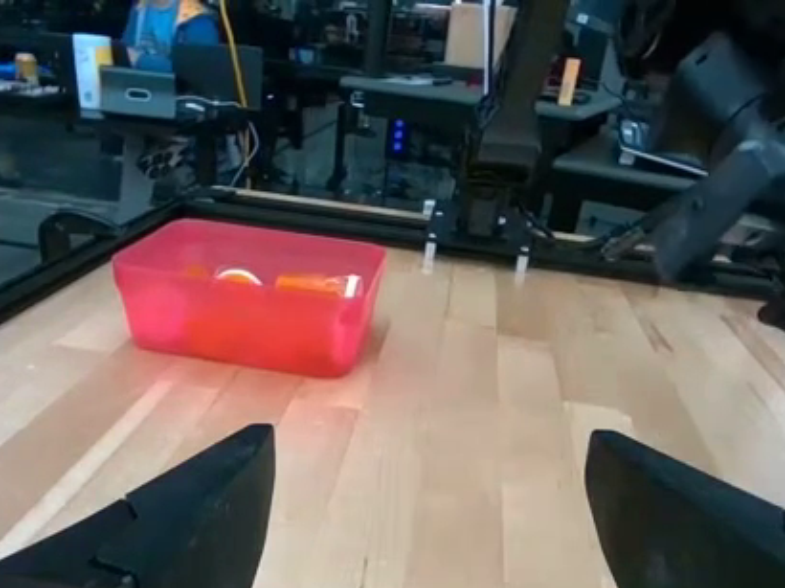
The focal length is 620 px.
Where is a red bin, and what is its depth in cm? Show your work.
Pixel: (246, 295)
Edge pixels: (115, 275), (370, 314)
Span in pixels = √((370 - 115)² + (314 - 275)²) = 258 px
True span ≈ 17.8 cm
Distance from the camera = focal length × true span / span in pixels = 620 × 17.8 / 258 = 42.8 cm
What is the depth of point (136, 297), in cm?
43.3
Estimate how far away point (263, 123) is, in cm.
242.0
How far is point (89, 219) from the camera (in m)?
0.61
